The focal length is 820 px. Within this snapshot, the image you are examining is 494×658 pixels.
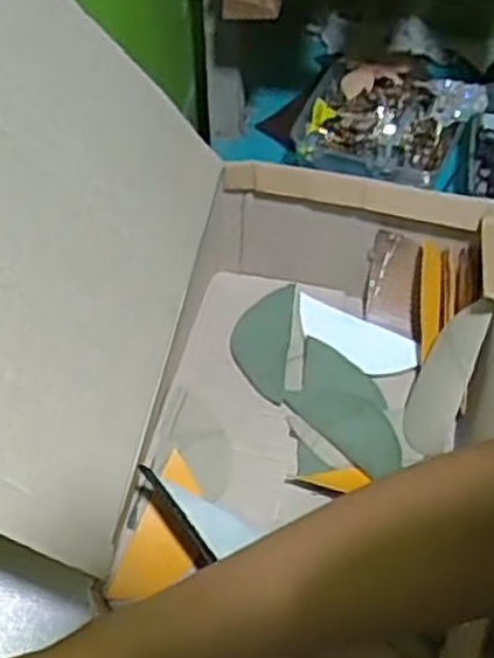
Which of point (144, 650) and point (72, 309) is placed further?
point (72, 309)

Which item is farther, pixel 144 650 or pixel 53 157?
pixel 53 157

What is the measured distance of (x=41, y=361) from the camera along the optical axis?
1.365 feet

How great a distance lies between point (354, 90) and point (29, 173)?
0.56 meters

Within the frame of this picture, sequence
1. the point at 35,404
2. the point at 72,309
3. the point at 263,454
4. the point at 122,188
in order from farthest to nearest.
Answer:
1. the point at 263,454
2. the point at 122,188
3. the point at 72,309
4. the point at 35,404

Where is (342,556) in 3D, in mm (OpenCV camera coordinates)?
(39, 95, 339)

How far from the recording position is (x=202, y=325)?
62.8 centimetres

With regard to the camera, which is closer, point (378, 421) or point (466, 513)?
point (466, 513)

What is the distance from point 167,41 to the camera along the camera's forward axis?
0.99 metres

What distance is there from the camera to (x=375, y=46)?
107.8 cm

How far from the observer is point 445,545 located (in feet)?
1.10

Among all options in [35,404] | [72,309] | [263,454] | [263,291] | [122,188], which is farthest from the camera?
[263,291]

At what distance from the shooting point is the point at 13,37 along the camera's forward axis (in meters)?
0.46

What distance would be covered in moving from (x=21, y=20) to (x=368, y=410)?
324 millimetres

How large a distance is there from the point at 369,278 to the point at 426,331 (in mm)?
57

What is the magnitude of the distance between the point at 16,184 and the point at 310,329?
0.26m

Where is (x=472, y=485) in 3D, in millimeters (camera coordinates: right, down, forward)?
(90, 64, 335)

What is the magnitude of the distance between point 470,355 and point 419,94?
0.44 m

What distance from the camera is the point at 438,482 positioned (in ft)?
1.12

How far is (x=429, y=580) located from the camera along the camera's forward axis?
33.9 centimetres

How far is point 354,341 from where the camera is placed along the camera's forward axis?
61.0cm

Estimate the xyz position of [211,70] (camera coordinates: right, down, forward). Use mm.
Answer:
(-39, -272, 895)

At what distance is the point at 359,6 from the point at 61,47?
61.2cm
